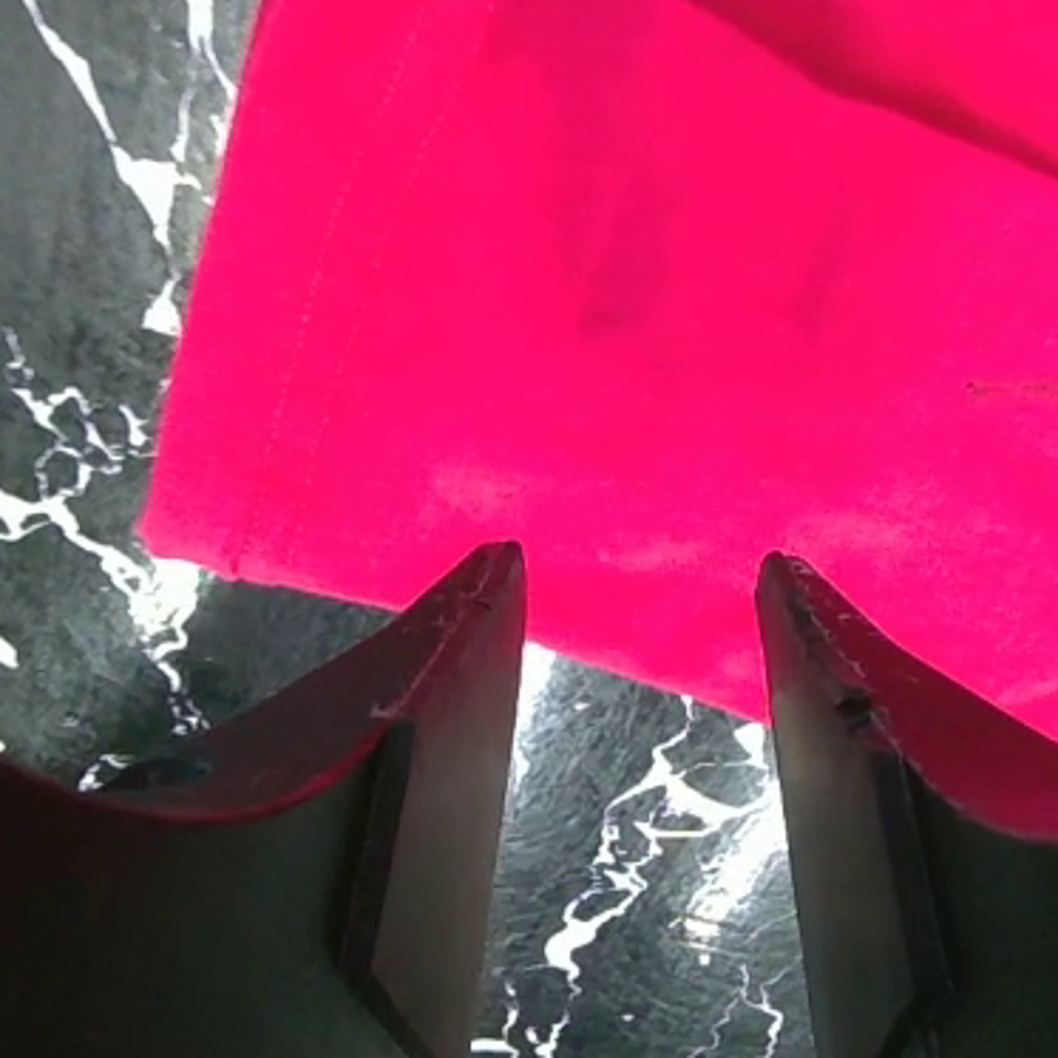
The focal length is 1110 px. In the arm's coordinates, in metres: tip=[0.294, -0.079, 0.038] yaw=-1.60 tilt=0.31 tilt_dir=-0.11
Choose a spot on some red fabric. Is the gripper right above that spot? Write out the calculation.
Red fabric: at (977, 174)
Going straight down, the gripper lands at: (642, 548)
Error right in the picture ≈ 0.038 m
Error up in the picture ≈ 0.054 m
Picture right, in the arm's axes = (cos(yaw), sin(yaw)) = (cos(-1.60), sin(-1.60)) = (-0.029, -1.000)
Picture up, in the arm's axes = (-sin(yaw), cos(yaw)) = (1.000, -0.029)
Move = error right × picture right + error up × picture up = 0.038 × (-0.029, -1.000) + 0.054 × (1.000, -0.029) = (0.053, -0.040) m
Goal = tip + move = (0.294, -0.079) + (0.053, -0.040) = (0.347, -0.119) m
Length of the move = √(0.053² + (-0.040)²) = 0.066 m
Lined up (within 0.02 m)? 0.066 ≥ 0.02, so no
